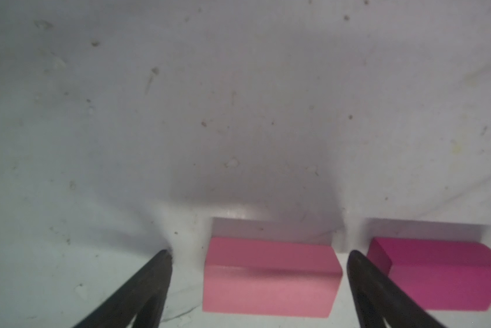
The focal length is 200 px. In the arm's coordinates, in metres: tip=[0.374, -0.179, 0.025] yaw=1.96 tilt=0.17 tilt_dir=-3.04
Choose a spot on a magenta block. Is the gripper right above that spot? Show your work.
Magenta block: pixel (438, 274)
Going straight down, the gripper lands at: (261, 261)
Offset right in the image: about 0.078 m
Offset up in the image: about 0.000 m
Image right, in the arm's axes = (cos(yaw), sin(yaw)) = (cos(1.96), sin(1.96)) = (-0.379, 0.925)
Image up, in the arm's axes = (-sin(yaw), cos(yaw)) = (-0.925, -0.379)
Move = offset right * image right + offset up * image up = 0.078 * (-0.379, 0.925) + 0.000 * (-0.925, -0.379) = (-0.030, 0.072) m
Target = tip + move = (0.374, -0.179) + (-0.030, 0.072) = (0.344, -0.107) m
Distance to move = sqrt((-0.030)^2 + 0.072^2) = 0.078 m
Lined up (within 0.02 m)? 0.078 >= 0.02, so no
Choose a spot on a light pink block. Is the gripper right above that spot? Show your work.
Light pink block: pixel (271, 275)
Going straight down, the gripper lands at: (261, 261)
Offset right in the image: about 0.003 m
Offset up in the image: about 0.004 m
Image right, in the arm's axes = (cos(yaw), sin(yaw)) = (cos(1.96), sin(1.96)) = (-0.379, 0.925)
Image up, in the arm's axes = (-sin(yaw), cos(yaw)) = (-0.925, -0.379)
Move = offset right * image right + offset up * image up = 0.003 * (-0.379, 0.925) + 0.004 * (-0.925, -0.379) = (-0.005, 0.001) m
Target = tip + move = (0.374, -0.179) + (-0.005, 0.001) = (0.369, -0.178) m
Distance to move = sqrt((-0.005)^2 + 0.001^2) = 0.005 m
Lined up (within 0.02 m)? 0.005 < 0.02, so yes
